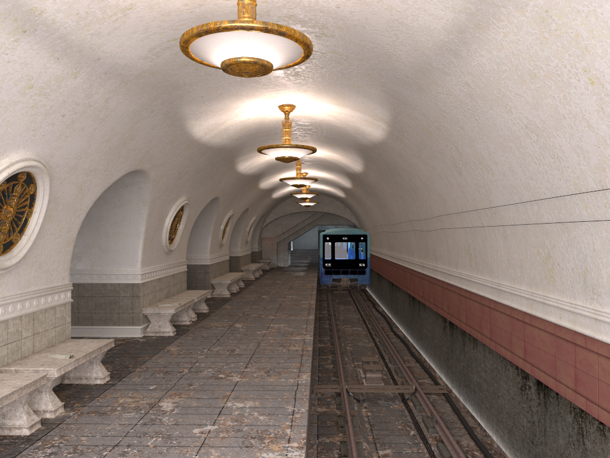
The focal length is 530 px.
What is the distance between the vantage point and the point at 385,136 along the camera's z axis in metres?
8.94

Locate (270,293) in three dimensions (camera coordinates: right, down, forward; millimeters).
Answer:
(-1083, 2025, 16702)

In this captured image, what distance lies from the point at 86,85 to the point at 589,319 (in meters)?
5.14

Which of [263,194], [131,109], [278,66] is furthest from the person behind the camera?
[263,194]

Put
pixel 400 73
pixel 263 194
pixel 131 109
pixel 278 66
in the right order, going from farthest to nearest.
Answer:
1. pixel 263 194
2. pixel 131 109
3. pixel 400 73
4. pixel 278 66

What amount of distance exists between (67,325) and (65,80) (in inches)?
132

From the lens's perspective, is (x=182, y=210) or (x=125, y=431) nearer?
(x=125, y=431)

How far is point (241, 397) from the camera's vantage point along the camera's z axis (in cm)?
600

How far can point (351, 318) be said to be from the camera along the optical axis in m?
18.8

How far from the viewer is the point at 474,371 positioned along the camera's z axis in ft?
27.2

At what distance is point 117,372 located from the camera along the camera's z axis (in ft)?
23.3

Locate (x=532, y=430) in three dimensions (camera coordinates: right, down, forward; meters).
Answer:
(2.60, 2.31, 6.04)

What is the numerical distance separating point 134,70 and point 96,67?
552 millimetres

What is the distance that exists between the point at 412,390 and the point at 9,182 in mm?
7145

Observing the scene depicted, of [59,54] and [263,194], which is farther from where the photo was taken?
[263,194]

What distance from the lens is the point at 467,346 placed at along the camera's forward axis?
8.71m

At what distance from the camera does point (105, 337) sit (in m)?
9.50

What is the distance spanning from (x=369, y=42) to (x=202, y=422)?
4187 millimetres

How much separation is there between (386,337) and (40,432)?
9.83 meters

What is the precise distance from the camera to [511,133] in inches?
197

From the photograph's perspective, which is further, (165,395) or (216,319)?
(216,319)

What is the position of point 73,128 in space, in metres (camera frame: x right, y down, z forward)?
(-2.48, -1.08, 5.66)

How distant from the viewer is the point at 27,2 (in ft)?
12.3
